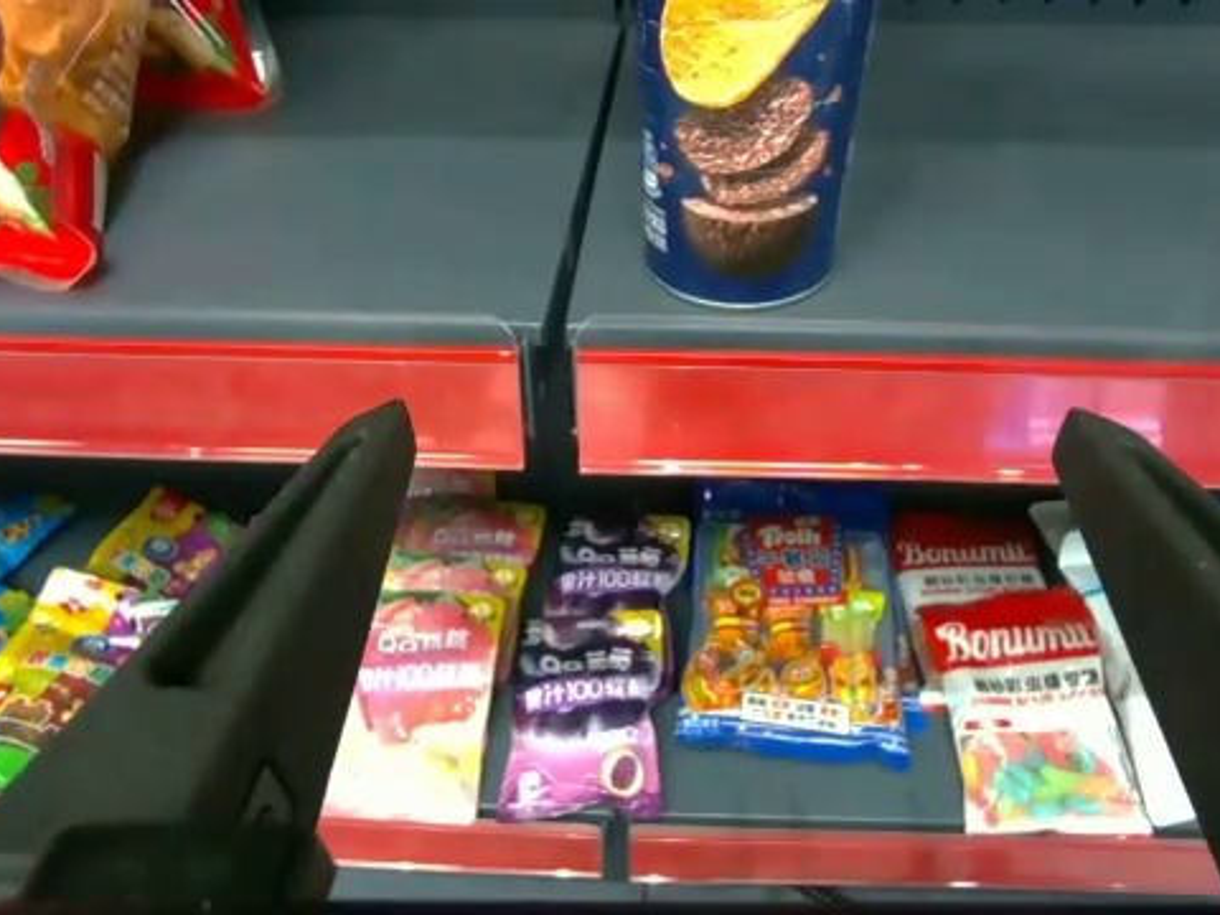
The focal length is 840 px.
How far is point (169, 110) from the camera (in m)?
0.385
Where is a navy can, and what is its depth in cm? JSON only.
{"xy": [748, 62], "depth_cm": 21.7}
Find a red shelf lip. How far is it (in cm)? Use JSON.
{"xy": [687, 410], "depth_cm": 26.2}
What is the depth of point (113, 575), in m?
0.675
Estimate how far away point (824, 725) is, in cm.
58.1
